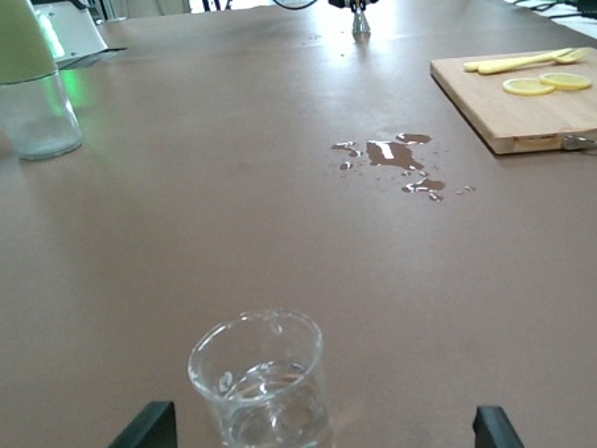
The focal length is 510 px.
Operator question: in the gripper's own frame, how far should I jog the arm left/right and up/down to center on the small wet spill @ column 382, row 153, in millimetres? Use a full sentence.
In the gripper frame, pointing the fingers straight at the small wet spill @ column 382, row 153 calls for a shift of 32 millimetres to the right and 94 millimetres up.
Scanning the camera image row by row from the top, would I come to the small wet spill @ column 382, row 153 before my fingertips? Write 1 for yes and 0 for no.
1.
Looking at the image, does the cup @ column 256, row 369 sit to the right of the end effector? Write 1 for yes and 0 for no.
0
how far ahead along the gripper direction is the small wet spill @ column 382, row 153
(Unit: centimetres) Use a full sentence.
The axial distance from the jaws to the small wet spill @ column 382, row 153 is 34.3 centimetres.
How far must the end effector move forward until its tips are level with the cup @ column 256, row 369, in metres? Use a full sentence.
The forward distance from the fingertips along the approach axis to the cup @ column 256, row 369 is 0.066 metres.
